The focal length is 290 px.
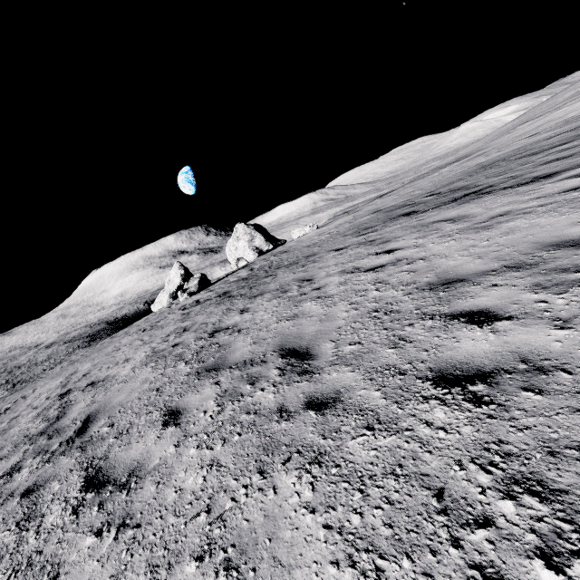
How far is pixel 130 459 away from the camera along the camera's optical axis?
3549 mm

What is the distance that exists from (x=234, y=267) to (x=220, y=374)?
34850mm

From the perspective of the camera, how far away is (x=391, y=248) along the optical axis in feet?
23.9

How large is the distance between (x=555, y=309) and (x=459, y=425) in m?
1.71

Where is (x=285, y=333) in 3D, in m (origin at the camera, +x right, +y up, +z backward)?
(-0.07, -0.79, -5.23)

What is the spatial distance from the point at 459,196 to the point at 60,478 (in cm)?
1224

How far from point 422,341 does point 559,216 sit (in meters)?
3.75

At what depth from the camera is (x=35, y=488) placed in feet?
12.5

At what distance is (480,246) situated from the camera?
5.00 metres

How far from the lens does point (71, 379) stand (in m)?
10.5

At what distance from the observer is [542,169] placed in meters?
8.14

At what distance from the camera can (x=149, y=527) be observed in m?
2.48

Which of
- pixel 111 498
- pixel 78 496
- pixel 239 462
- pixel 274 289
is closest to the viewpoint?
pixel 239 462

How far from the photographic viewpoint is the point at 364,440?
238 cm

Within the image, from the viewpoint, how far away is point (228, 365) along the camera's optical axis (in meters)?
4.96

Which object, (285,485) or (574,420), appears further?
(285,485)

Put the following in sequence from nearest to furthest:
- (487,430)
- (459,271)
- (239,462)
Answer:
(487,430), (239,462), (459,271)

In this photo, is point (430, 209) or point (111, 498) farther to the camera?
point (430, 209)

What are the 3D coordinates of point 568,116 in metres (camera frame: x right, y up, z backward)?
(16.32, 10.16, -16.98)

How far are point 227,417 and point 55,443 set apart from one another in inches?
150

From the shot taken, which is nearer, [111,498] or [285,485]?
[285,485]

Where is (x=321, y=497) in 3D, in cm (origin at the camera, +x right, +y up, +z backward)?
(23, -150, -209)

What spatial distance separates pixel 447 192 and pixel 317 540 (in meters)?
13.1
